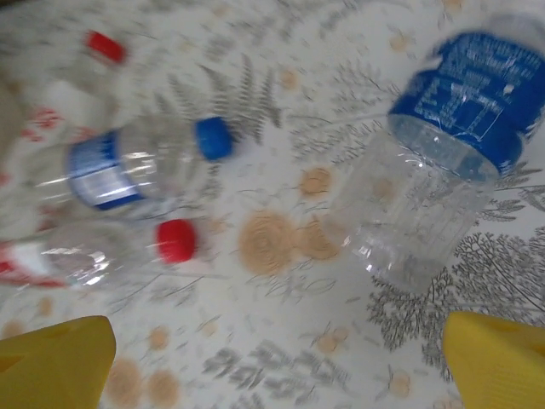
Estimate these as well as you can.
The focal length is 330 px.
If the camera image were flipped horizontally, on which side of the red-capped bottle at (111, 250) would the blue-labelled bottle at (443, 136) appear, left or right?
Left.
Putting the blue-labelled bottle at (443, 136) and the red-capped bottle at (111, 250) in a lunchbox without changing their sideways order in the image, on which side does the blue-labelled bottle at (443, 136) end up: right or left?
Right.
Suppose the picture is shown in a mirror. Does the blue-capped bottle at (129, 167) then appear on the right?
Yes.
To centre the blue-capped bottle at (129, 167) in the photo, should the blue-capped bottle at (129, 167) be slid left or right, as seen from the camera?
Right.
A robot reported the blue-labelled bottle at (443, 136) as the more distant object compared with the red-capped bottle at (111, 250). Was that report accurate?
No.
